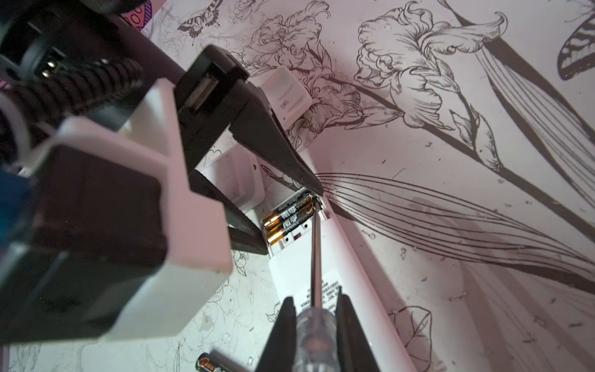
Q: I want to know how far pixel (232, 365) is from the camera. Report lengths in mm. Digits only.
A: 183
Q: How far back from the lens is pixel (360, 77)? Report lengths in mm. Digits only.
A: 202
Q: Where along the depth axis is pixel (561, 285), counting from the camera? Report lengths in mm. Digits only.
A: 116
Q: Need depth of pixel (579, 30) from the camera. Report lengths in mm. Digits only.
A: 138
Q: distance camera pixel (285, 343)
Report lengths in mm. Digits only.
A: 71
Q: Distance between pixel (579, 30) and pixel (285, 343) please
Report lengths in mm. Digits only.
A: 229
